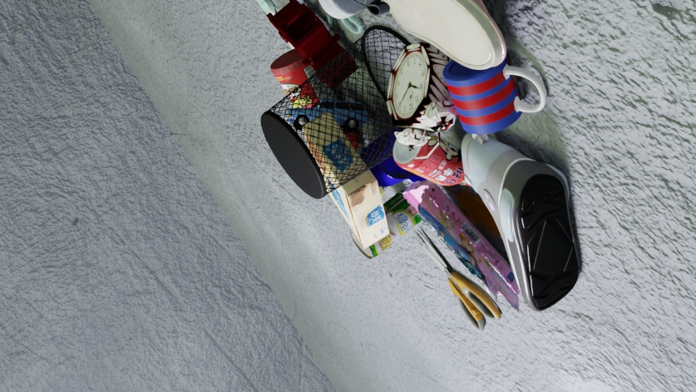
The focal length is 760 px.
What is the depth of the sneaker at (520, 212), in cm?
101.7
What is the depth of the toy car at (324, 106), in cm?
129.7
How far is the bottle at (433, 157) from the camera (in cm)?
106.2
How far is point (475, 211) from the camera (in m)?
1.161
